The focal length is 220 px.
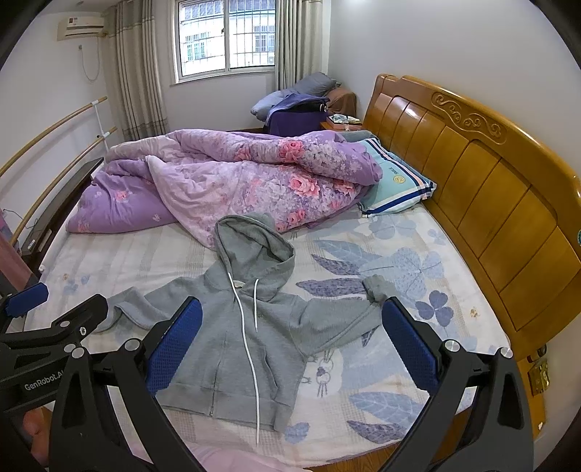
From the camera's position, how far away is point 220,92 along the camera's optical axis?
2441 millimetres

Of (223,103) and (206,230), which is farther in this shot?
(223,103)

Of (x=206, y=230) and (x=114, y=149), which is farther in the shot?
(x=114, y=149)

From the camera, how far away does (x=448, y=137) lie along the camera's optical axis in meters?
0.755

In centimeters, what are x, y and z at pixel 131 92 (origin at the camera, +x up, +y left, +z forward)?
(192.5, 216.3, 196.3)

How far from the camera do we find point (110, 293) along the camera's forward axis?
602mm

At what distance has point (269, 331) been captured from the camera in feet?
1.835

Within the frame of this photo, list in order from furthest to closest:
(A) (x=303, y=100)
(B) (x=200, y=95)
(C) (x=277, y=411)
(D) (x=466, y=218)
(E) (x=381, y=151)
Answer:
(B) (x=200, y=95)
(A) (x=303, y=100)
(E) (x=381, y=151)
(D) (x=466, y=218)
(C) (x=277, y=411)

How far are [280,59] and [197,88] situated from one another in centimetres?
115.8

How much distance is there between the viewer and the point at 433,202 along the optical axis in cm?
90.5

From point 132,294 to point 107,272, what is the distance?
8.18 inches

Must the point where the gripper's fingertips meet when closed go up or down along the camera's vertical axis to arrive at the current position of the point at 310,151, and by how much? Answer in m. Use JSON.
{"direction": "up", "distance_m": 0.345}

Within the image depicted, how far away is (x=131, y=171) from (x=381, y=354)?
1420 millimetres

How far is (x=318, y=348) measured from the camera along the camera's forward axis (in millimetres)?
532

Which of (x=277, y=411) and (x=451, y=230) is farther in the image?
(x=451, y=230)

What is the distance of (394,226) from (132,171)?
1366mm

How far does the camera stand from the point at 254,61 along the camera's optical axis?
91.53 inches

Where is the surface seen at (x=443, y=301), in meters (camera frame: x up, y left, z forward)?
(-0.228, -0.518, 0.606)

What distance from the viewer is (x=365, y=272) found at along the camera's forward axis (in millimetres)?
723

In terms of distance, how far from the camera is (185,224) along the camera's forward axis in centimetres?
81.8

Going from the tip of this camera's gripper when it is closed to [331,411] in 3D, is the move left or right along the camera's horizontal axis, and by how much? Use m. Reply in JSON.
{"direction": "right", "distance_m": 0.097}

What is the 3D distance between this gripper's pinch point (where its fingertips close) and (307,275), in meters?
0.597

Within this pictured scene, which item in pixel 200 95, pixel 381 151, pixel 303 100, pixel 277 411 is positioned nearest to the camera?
pixel 277 411

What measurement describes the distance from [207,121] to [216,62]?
0.890 meters

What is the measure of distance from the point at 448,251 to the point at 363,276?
1.366ft

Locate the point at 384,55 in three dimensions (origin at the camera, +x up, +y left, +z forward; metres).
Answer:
(1.367, -0.709, 1.178)

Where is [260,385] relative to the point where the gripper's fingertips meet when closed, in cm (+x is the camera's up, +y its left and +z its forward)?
(-33.5, 7.7, 32.8)
